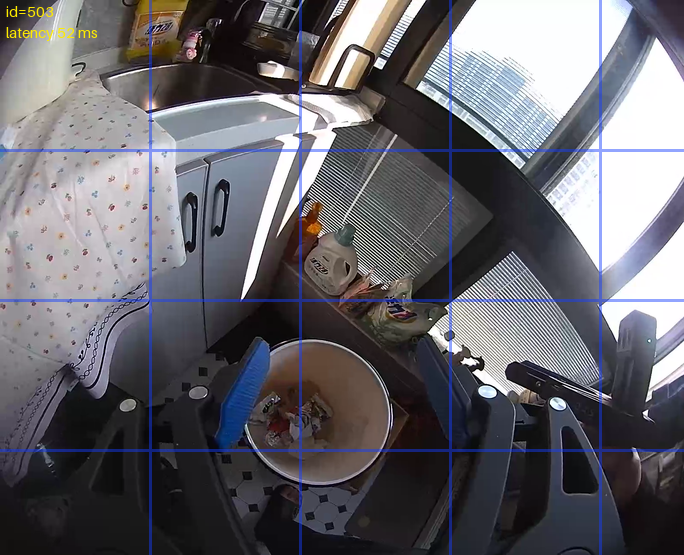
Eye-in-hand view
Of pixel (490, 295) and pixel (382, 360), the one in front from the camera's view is pixel (490, 295).
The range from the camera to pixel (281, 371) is 465 mm.
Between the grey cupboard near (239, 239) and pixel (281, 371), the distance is 294 mm.
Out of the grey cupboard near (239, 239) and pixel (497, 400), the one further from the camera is the grey cupboard near (239, 239).
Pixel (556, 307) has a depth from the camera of 587 mm.
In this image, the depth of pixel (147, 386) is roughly 588 mm.
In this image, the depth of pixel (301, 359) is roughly 449 mm.
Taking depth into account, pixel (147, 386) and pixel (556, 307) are 1265 mm apart.
